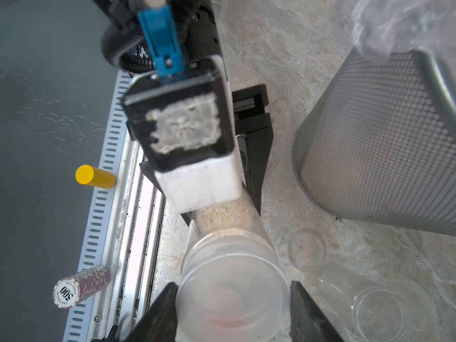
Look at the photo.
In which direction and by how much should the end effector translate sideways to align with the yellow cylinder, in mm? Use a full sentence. I need to move sideways to line up with the yellow cylinder, and the move is 222mm to the left.
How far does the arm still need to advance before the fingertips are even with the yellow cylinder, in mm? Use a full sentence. Ignoring sideways offset, the yellow cylinder is ahead of the fingertips along the gripper's pointing direction by 226mm.
